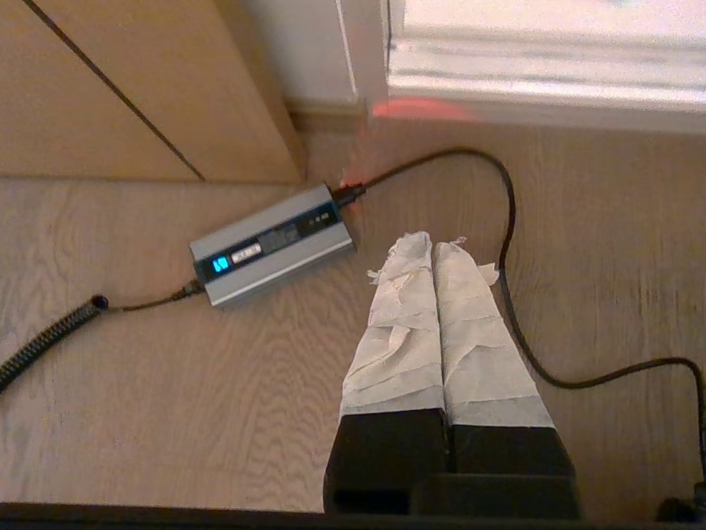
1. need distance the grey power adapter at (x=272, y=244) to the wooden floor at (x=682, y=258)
They're about 59 centimeters apart.
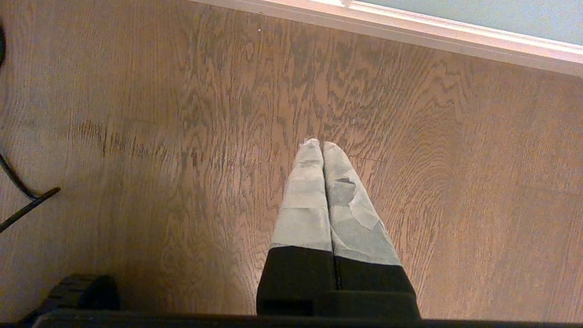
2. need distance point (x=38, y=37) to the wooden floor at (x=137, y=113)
They're about 21 centimeters apart.
